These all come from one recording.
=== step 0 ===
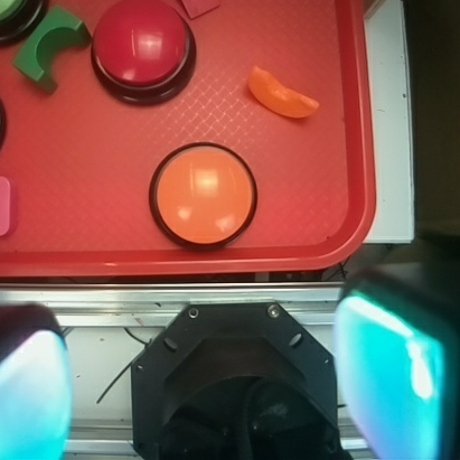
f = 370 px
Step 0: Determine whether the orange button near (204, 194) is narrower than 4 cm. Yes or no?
No

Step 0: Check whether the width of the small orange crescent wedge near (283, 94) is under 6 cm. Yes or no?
Yes

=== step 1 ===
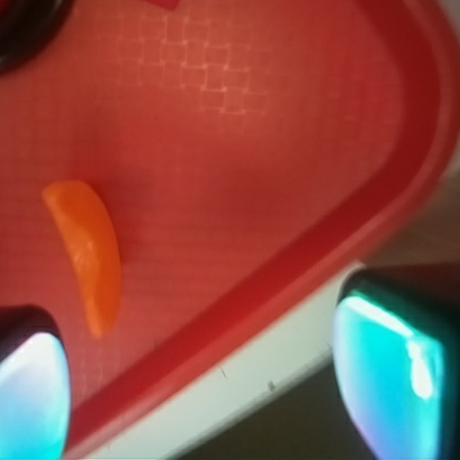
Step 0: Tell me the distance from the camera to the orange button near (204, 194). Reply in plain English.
It's about 28.0 cm away.

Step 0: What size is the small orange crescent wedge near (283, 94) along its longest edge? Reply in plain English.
I'd put the small orange crescent wedge near (283, 94) at 6.0 cm.

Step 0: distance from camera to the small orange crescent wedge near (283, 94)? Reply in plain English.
The small orange crescent wedge near (283, 94) sits about 30.0 cm away.

